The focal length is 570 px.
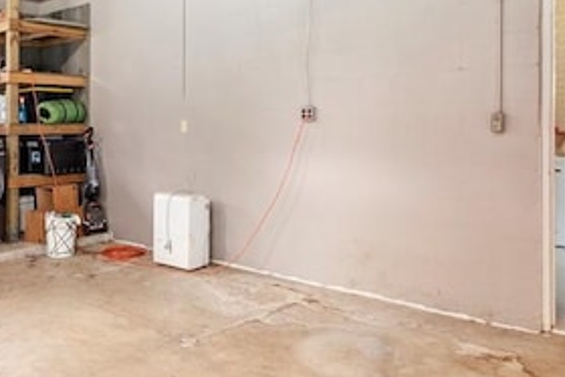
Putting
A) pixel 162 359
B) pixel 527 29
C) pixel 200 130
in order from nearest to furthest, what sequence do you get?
pixel 162 359
pixel 527 29
pixel 200 130

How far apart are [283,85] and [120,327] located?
2.20 metres

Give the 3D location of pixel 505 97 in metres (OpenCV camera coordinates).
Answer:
(1.27, -0.56, 3.64)

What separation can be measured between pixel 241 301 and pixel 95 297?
1011 mm

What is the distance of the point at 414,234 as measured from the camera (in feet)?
13.2

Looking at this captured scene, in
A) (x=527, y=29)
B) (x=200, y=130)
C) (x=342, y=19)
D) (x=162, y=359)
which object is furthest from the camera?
(x=200, y=130)

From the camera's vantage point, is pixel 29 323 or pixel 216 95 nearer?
pixel 29 323

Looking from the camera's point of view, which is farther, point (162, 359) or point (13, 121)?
point (13, 121)

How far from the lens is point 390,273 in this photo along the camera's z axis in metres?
4.15

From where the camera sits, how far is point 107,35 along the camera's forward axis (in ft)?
18.3

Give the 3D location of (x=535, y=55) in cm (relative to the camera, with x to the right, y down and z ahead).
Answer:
(140, -78, 352)

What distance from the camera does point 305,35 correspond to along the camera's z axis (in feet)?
14.2

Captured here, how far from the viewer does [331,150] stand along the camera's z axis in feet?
14.2

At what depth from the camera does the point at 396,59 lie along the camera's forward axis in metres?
3.98

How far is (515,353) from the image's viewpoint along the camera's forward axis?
3.34 meters

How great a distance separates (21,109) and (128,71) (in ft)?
3.75

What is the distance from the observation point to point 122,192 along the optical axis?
5662 millimetres

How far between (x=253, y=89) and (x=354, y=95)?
35.3 inches

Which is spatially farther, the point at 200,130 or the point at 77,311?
the point at 200,130

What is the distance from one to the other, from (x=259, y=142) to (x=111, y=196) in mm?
1943

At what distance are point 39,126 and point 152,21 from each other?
4.98ft

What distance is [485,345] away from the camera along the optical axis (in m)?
3.44

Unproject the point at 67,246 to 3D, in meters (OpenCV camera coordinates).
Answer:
(-1.97, 0.53, 5.04)
